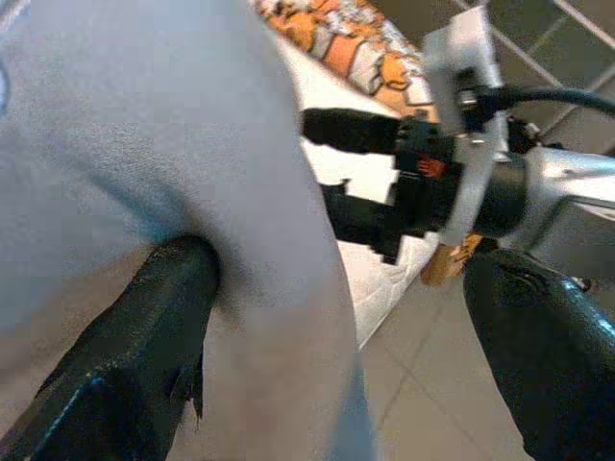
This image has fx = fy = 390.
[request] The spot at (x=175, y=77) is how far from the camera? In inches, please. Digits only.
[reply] 3.3
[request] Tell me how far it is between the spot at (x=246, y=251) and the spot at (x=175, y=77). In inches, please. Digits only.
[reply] 1.6
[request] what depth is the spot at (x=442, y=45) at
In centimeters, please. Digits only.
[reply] 14.5
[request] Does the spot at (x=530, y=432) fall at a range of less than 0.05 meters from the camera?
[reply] no
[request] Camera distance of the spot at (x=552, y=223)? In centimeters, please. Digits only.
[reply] 18.2
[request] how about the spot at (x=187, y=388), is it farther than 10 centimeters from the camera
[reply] no
